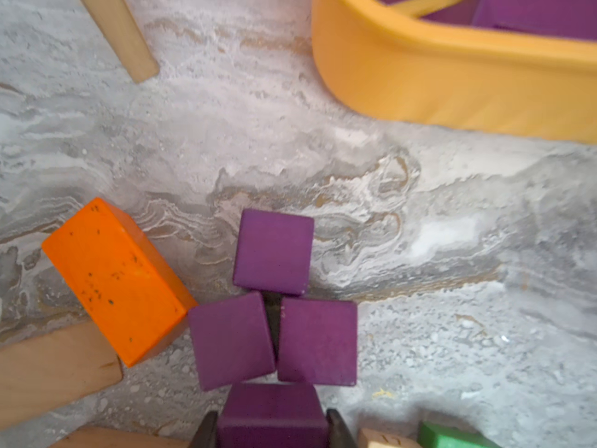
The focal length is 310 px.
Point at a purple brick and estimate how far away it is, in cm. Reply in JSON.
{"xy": [228, 323], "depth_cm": 11.8}
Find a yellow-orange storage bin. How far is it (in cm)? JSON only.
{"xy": [403, 67], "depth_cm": 10.9}
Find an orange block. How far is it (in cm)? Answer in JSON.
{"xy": [136, 300], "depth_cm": 12.0}
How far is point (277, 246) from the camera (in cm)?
12.2
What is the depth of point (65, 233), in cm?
12.4
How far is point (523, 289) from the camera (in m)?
0.146
